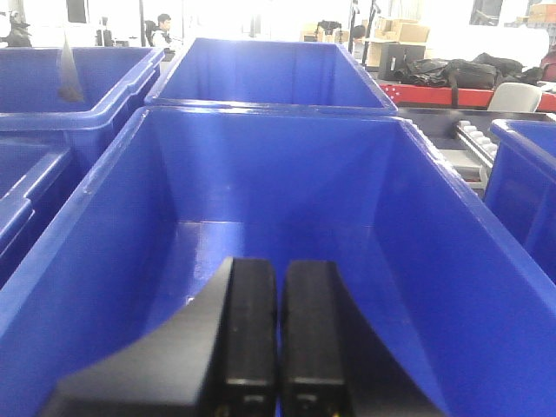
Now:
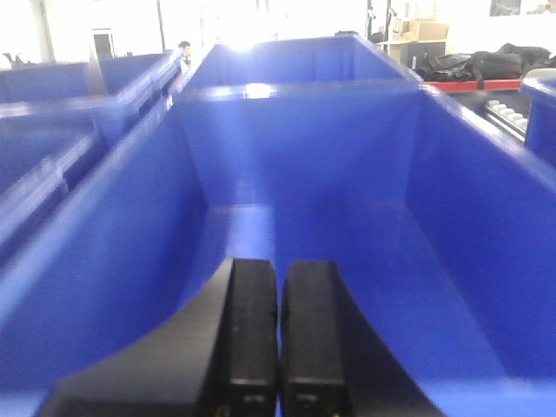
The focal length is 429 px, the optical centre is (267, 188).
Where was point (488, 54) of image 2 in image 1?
[465, 62]
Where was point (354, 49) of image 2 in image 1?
[335, 60]
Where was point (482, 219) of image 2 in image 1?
[443, 267]
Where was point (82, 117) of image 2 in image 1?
[53, 130]
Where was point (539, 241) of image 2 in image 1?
[494, 306]
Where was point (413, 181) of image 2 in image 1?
[382, 209]
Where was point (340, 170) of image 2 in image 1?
[312, 193]
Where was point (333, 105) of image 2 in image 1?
[311, 130]
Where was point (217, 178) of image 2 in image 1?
[190, 191]
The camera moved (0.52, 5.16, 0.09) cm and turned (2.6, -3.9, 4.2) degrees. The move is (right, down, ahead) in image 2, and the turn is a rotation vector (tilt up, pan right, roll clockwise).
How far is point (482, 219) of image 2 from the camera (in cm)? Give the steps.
Match in image 1: (443, 267)
Lens distortion: small
Corrected for the turn = (443, 267) rotated by (-2.6, 3.9, -4.2) degrees = (486, 275)
Disparity in y = 275 − 219 = 56 px
Pixels from centre = 275 − 188 = 87 px
Depth = (focal length × move down − pixels from centre × move ahead) ÷ disparity = (429 × 5.16 − 87 × 0.09) ÷ 56 = (2213.64 − 7.83) ÷ 56 = 2205.81 ÷ 56 = 39.4 cm
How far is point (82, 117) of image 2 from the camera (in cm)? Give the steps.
Match in image 1: (53, 130)
Lens distortion: small
Corrected for the turn = (53, 130) rotated by (-2.6, 3.9, -4.2) degrees = (86, 165)
Disparity in y = 165 − 117 = 48 px
Pixels from centre = 165 − 188 = -23 px
Depth = (focal length × move down − pixels from centre × move ahead) ÷ disparity = (429 × 5.16 − (-23) × 0.09) ÷ 48 = (2213.64 − (-2.07)) ÷ 48 = 2215.71 ÷ 48 = 46.2 cm
